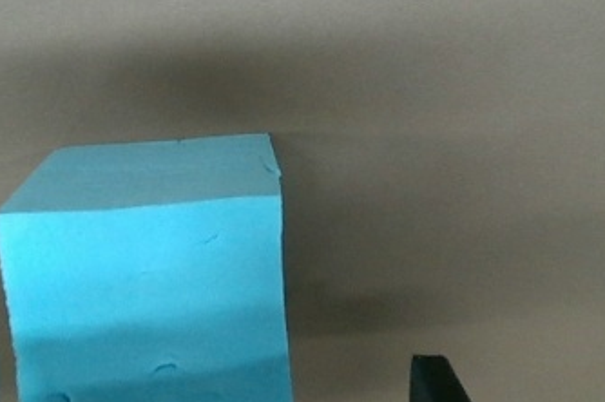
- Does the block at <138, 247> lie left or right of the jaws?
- Left.
